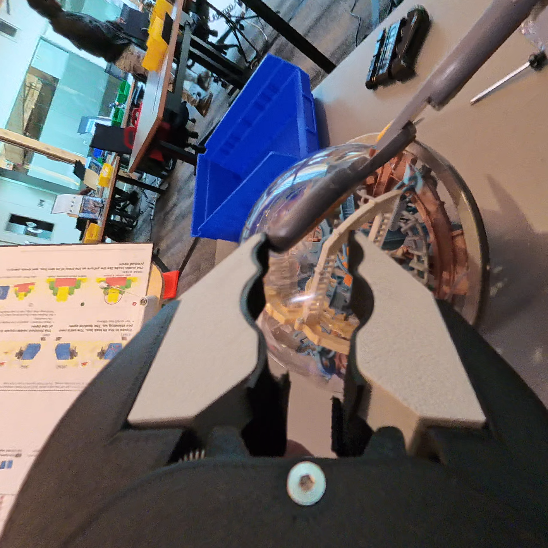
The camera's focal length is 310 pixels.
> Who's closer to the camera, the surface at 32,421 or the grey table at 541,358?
the grey table at 541,358
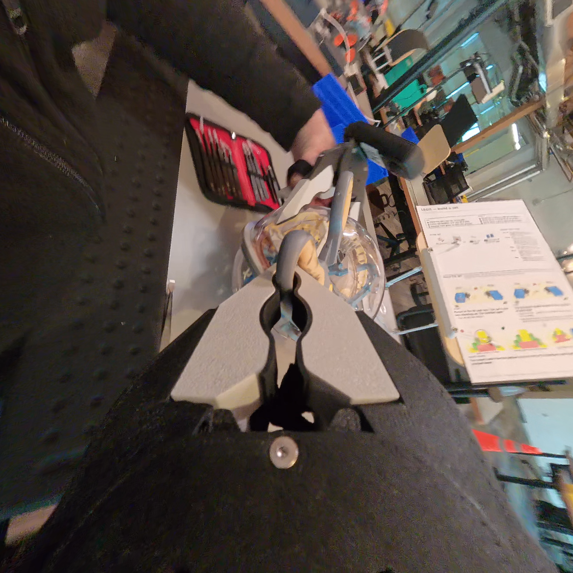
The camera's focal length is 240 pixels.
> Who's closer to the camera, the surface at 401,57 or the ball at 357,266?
the ball at 357,266
